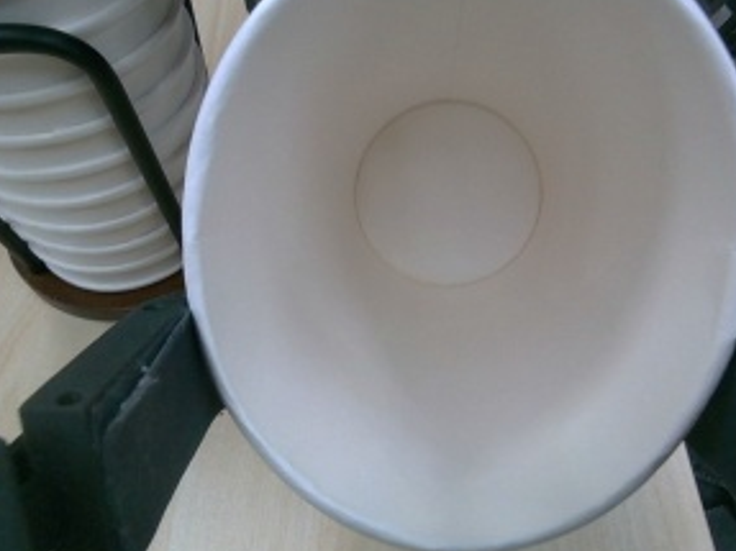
Prompt: Let me know whether pixel column 175, row 326 is farther from the camera than 5 cm. (yes/no)
Response: yes

Prompt: Not the pixel distance, the real one: how far is pixel column 198, row 234 from the cup at column 470, row 257?
Response: ~8.4 cm

Prompt: what depth is the cup at column 470, row 257 at
Response: ~14.4 cm

Prompt: Farther one, pixel column 224, row 534 or pixel column 675, row 421?
Response: pixel column 224, row 534

Prompt: Could you work out the distance between pixel column 142, row 188 and pixel column 675, row 421?
Response: ~16.7 cm

Prompt: Which is closer to the camera if you compare pixel column 152, row 11 and pixel column 142, row 188?
Response: pixel column 152, row 11

Prompt: What distance is pixel column 244, row 454 from the camera at?
Response: ~20.7 cm

Prompt: depth of pixel column 198, row 234
Response: ~7.7 cm

